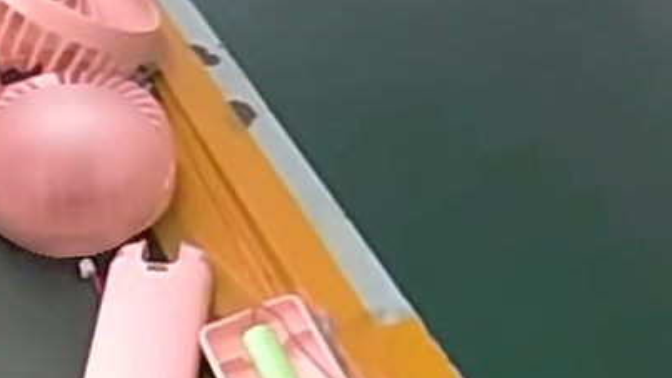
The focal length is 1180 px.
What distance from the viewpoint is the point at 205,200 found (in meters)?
0.55

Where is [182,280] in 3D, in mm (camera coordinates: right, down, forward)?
(-65, 39, 504)

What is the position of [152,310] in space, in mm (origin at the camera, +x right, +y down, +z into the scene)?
(-77, 51, 498)

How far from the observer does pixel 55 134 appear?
0.50m

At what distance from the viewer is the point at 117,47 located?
0.56 metres

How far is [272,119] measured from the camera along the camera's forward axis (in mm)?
572

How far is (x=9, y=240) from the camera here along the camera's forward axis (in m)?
0.52

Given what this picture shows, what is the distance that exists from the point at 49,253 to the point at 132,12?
5.25 inches

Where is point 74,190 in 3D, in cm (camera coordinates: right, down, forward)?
(-11.1, 0.1, 50.0)

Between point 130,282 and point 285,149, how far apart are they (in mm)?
106

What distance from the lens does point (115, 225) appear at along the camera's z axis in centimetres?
50.3

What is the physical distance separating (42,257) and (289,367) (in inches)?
4.84

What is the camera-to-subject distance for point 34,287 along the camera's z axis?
1.683ft

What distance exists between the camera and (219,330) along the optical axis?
0.48m

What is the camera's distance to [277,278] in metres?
0.52

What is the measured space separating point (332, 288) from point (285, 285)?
0.02 m

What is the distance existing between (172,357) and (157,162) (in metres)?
0.08
